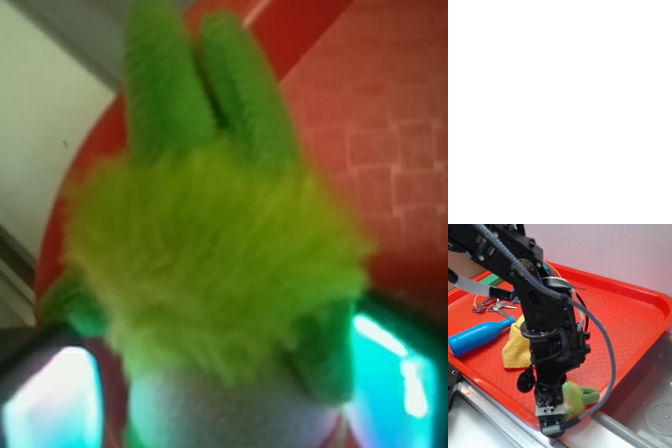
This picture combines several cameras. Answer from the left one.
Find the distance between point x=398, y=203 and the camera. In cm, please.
6.9 cm
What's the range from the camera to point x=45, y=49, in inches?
3.5 in
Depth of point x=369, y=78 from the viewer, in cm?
6.9 cm
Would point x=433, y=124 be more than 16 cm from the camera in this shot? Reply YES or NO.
NO
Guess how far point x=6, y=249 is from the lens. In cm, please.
8.9 cm
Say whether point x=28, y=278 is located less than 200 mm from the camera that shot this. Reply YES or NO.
YES
